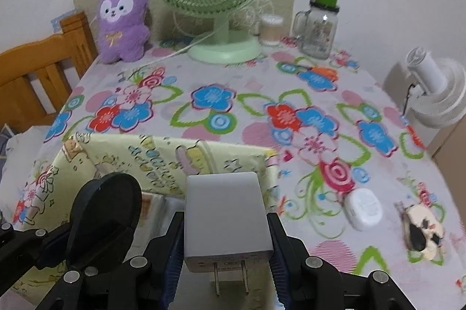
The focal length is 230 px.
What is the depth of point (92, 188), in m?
0.103
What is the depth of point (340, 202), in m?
0.250
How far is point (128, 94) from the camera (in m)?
0.389
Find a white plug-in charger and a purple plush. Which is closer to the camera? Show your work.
White plug-in charger: pixel (226, 225), depth: about 9.9 cm
Purple plush: pixel (123, 35), depth: about 42.4 cm
Compare the depths: 9.9 < 42.4
Answer: white plug-in charger
